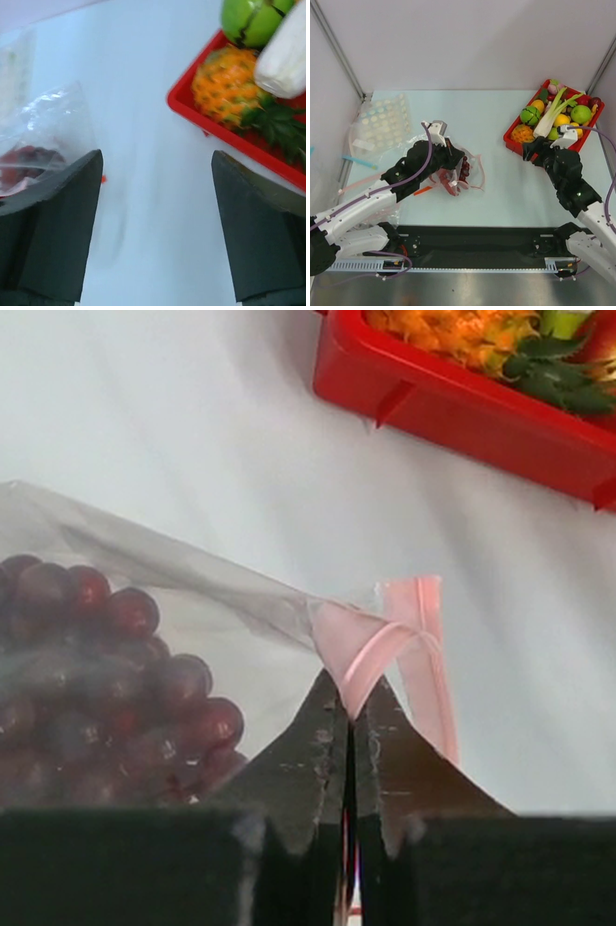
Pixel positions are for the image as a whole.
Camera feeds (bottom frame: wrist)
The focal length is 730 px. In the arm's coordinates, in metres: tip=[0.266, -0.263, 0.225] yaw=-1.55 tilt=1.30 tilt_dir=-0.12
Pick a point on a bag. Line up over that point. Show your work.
Bag: at (131, 566)
Going straight down, the gripper lands at: (154, 794)
Gap right in the image ≈ -0.021 m
Gap up in the image ≈ 0.102 m
Image right, in the arm's axes = (cos(yaw), sin(yaw)) = (cos(-1.55), sin(-1.55)) = (0.021, -1.000)
Image up, in the arm's axes = (-sin(yaw), cos(yaw)) = (1.000, 0.021)
Move = gap right × image right + gap up × image up = -0.021 × (0.021, -1.000) + 0.102 × (1.000, 0.021) = (0.102, 0.023) m
Goal = tip + move = (0.266, -0.263) + (0.102, 0.023) = (0.368, -0.240) m
Distance to move = √(0.102² + 0.023²) = 0.105 m
Lined up to begin with (within 0.02 m)? 0.105 ≥ 0.02, so no
